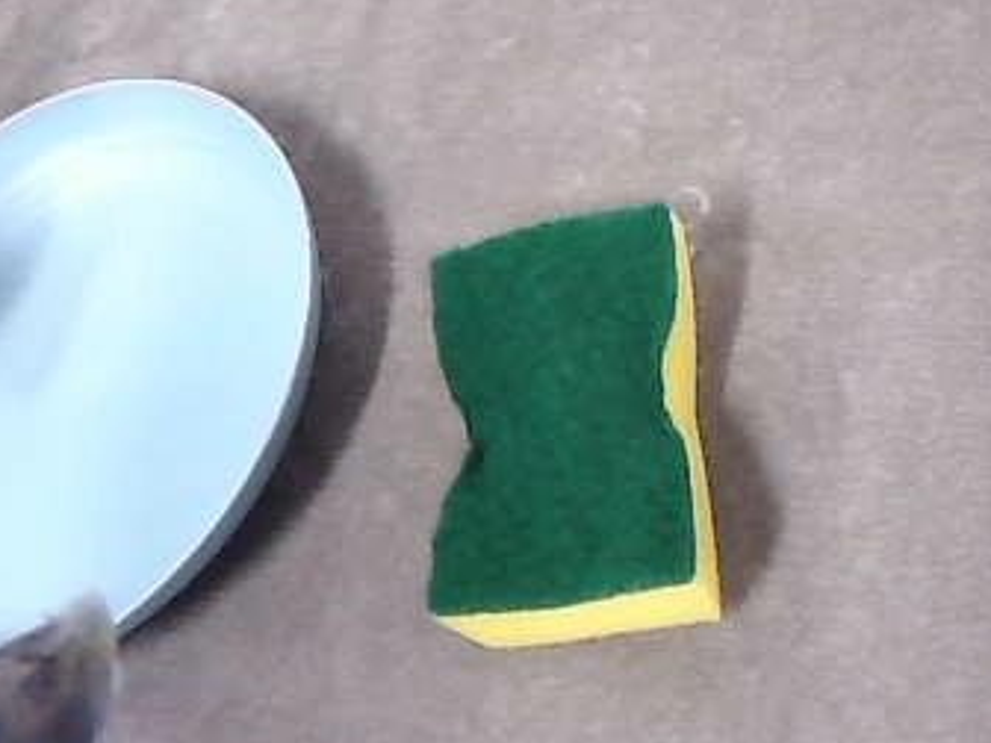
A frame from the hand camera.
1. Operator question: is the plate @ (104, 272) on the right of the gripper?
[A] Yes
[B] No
B
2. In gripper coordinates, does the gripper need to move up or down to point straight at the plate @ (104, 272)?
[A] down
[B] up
A
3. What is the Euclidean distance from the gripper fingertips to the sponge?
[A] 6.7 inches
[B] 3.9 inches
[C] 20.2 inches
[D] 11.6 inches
A
